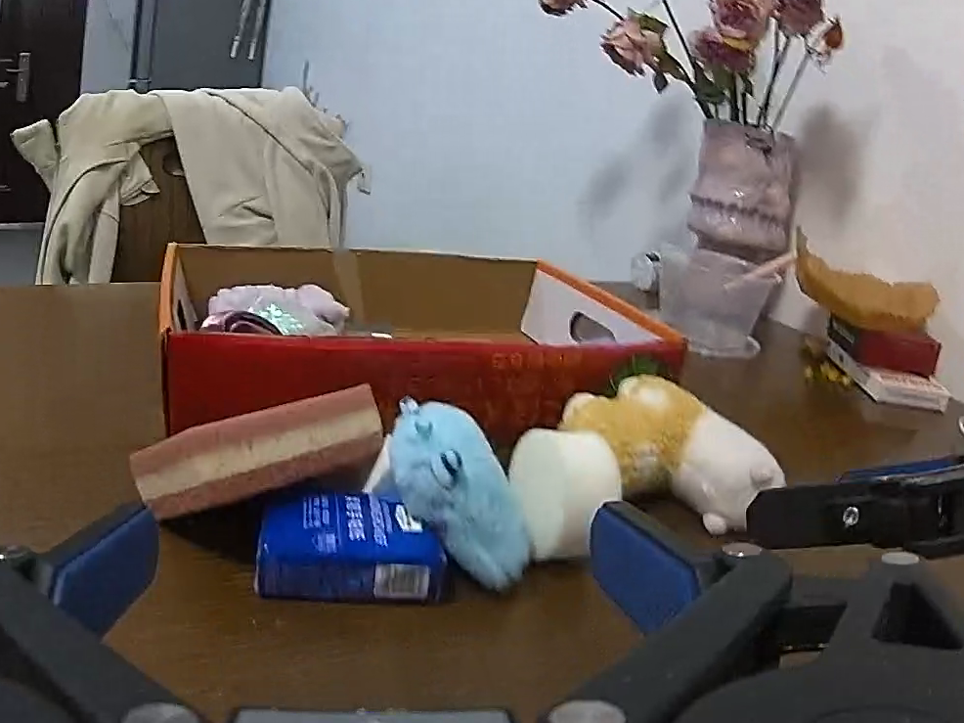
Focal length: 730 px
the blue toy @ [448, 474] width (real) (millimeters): 40
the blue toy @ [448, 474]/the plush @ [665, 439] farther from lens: plush
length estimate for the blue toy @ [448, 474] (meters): 0.08
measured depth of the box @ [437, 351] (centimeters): 40
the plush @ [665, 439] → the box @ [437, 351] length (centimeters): 14
